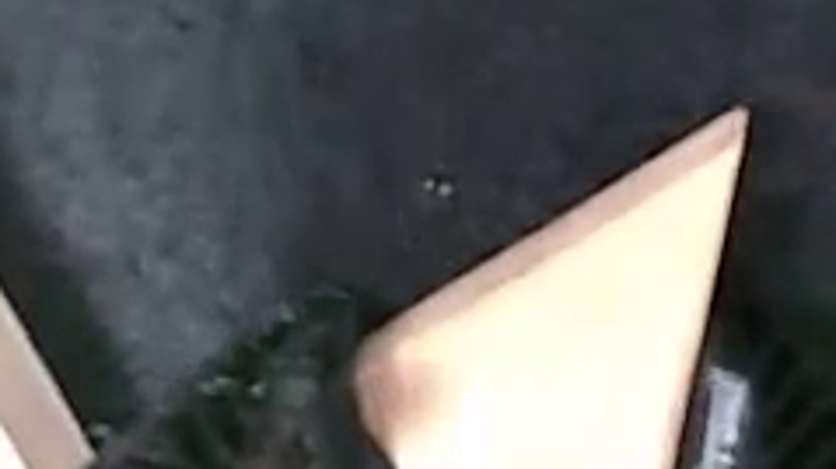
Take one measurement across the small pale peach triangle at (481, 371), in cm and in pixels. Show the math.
Actual span ≈ 2.2 cm
Opposite edges: (369, 346), (683, 416)
Apparent span = √((683 − 369)² + (416 − 346)²) = 322 px
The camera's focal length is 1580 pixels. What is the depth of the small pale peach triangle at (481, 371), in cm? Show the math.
Depth = focal length × actual span ÷ apparent span = 1580 × 2.2 ÷ 322 = 10.8 cm
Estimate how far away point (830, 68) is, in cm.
10.0
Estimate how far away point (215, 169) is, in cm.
10.7
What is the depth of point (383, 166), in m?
0.106
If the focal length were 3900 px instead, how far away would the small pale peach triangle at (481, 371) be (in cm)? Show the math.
Depth = focal length × actual span ÷ apparent span = 3900 × 2.2 ÷ 322 = 26.6 cm
